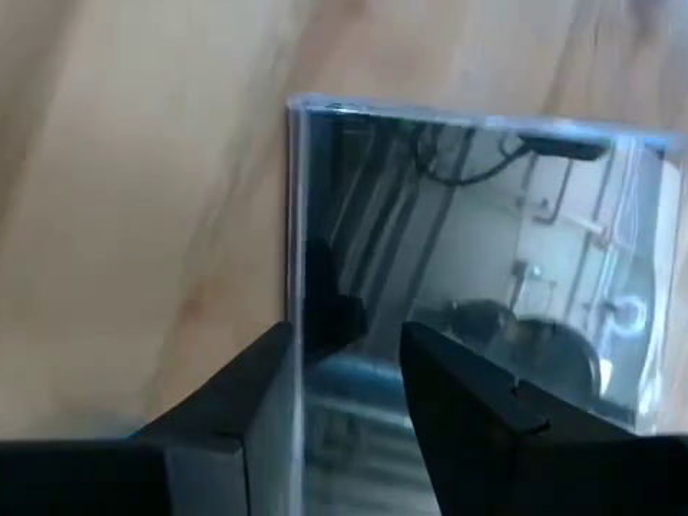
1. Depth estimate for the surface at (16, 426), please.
87 mm
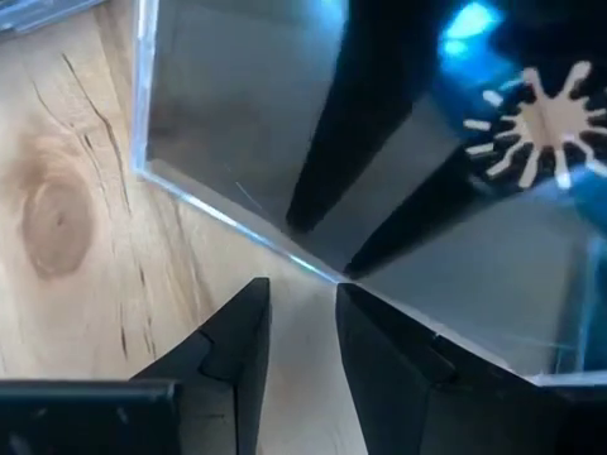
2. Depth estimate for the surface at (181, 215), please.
103 mm
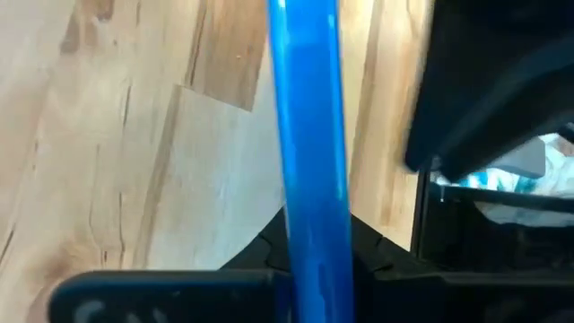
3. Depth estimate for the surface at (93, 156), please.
108 mm
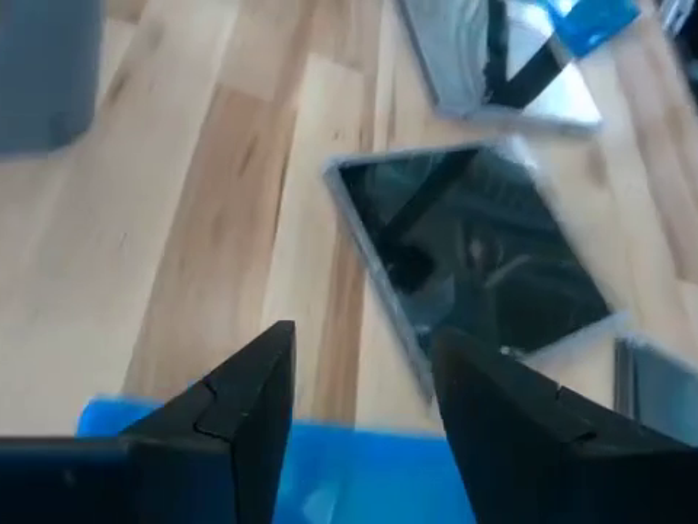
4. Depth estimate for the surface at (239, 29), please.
262 mm
